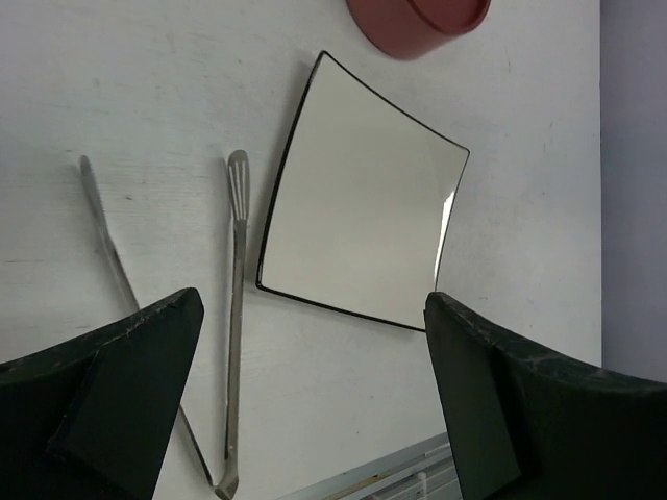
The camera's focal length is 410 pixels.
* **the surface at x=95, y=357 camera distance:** 9cm.
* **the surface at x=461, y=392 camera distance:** 11cm.
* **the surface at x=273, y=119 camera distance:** 36cm.
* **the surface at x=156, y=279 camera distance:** 31cm.
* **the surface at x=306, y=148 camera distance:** 36cm.
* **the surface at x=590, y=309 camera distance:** 70cm.
